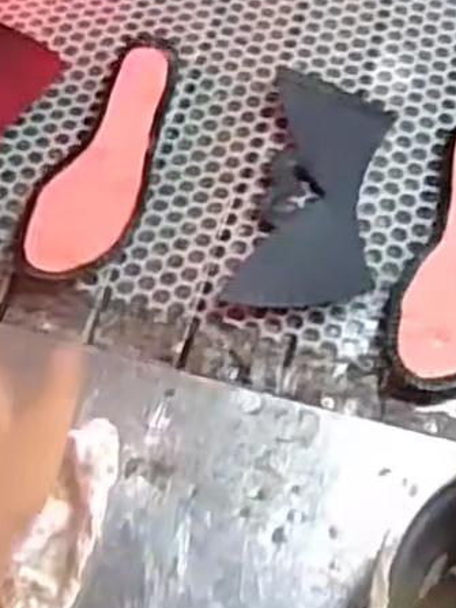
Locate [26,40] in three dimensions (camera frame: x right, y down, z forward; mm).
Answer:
(-166, -216, 735)

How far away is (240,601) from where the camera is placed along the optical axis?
49.6 cm

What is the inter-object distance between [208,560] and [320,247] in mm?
244

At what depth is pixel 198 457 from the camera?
54.0cm

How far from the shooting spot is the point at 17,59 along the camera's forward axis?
724 millimetres

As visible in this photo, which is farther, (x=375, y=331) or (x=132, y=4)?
(x=132, y=4)

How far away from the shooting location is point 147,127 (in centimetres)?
68.3

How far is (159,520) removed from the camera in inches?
20.38

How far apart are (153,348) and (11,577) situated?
0.623 feet

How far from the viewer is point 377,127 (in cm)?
71.2

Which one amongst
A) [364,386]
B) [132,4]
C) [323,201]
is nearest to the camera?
[364,386]

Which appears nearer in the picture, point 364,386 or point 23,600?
point 23,600

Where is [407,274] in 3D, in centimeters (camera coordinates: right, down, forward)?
(12.3, -2.0, 64.6)

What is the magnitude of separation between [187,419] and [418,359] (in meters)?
0.159

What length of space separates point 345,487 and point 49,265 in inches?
9.97

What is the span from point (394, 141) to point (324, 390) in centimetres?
21.8

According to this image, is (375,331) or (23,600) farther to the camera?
(375,331)

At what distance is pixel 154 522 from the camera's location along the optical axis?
0.517 metres

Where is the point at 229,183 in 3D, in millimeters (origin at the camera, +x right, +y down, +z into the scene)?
(0, -89, 679)

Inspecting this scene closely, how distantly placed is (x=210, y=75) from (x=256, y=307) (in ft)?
0.709

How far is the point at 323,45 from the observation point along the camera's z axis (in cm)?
75.2

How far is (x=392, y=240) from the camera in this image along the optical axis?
0.659 meters

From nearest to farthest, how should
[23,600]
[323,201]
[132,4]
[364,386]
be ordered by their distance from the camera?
1. [23,600]
2. [364,386]
3. [323,201]
4. [132,4]
